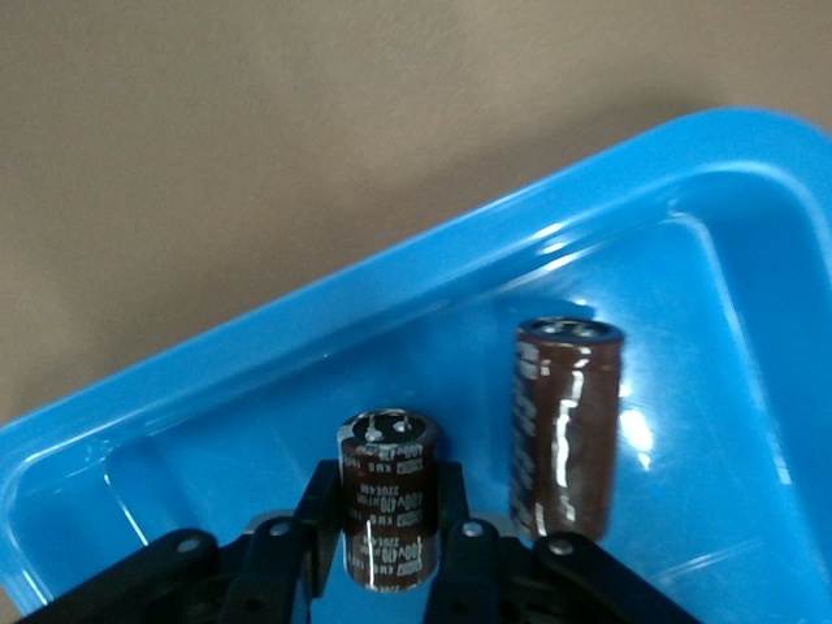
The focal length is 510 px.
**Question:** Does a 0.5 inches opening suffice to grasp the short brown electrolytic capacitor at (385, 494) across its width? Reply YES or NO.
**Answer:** NO.

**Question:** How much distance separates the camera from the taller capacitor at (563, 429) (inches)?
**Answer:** Approx. 5.2 inches.

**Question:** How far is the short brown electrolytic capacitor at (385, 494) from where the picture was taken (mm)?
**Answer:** Approx. 134 millimeters.

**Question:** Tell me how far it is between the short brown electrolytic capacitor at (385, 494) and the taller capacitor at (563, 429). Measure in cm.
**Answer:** Approx. 5.0 centimeters.

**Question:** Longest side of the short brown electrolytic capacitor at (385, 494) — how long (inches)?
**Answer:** Approx. 2.0 inches.

